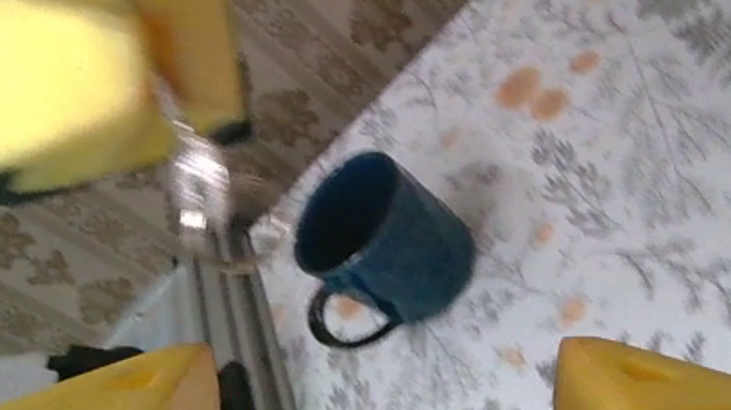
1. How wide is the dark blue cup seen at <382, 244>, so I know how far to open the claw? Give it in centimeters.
approx. 10.6 centimeters
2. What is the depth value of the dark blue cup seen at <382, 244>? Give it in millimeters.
approx. 402 millimeters
